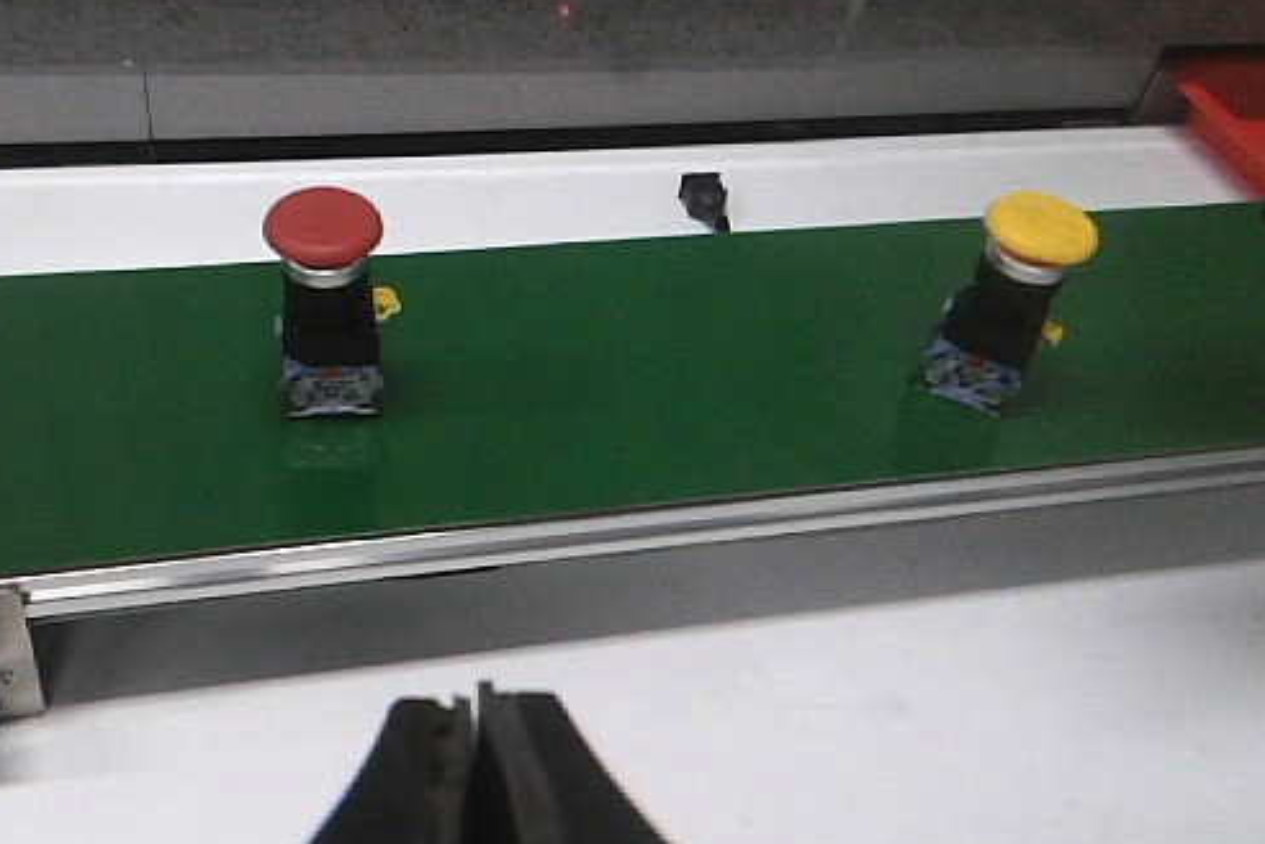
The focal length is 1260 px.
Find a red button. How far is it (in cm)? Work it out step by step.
Position in the image: (325, 225)
Endpoints: (263, 227), (381, 227)
Span in pixels = 381 - 263 = 118 px
Real span ~ 3.8 cm
Distance from the camera = focal length * real span / span in pixels = 1260 * 3.8 / 118 = 40.6 cm
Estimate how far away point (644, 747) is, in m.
0.44
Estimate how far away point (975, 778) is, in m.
0.44
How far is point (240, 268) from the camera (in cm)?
49.6
